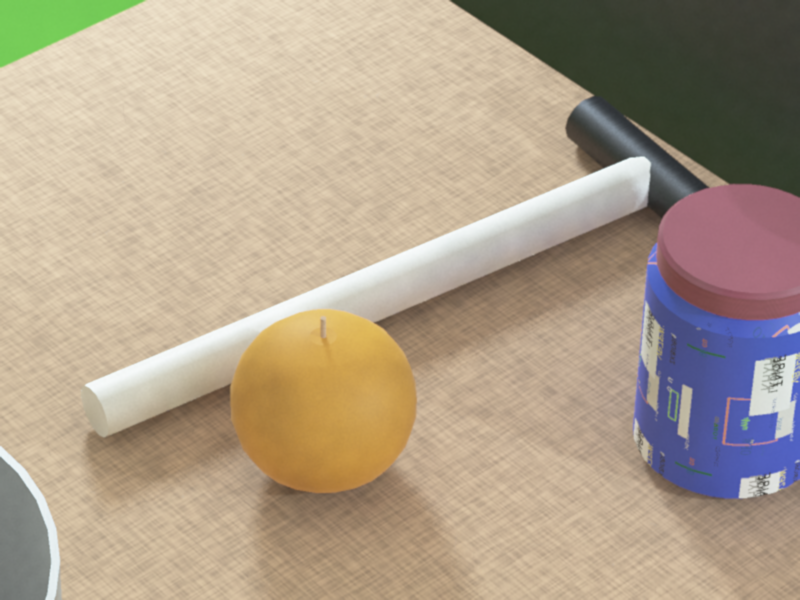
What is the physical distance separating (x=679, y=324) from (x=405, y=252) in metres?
0.188

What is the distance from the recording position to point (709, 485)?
127.2 cm

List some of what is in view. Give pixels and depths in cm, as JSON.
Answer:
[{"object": "jar", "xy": [723, 344], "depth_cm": 121.9}]

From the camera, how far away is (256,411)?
124.3 cm

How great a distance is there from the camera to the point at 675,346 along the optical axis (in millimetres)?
1235

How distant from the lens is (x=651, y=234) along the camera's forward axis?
1.422m

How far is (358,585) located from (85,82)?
0.385 metres

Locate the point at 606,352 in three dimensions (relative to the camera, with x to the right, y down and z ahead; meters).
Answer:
(0.095, 0.024, 1.355)

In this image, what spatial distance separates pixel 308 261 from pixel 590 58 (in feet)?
0.871

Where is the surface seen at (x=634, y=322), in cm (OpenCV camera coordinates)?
(11.0, 1.1, 137.2)

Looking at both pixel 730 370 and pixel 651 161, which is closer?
pixel 730 370

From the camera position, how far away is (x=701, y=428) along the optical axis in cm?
125.3

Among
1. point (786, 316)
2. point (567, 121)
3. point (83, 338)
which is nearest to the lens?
point (786, 316)

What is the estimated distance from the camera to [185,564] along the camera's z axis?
1248 millimetres

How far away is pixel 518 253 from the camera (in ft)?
4.556

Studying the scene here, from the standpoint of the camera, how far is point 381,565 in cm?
124.9

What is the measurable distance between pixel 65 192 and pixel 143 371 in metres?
0.169

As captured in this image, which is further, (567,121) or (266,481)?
(567,121)
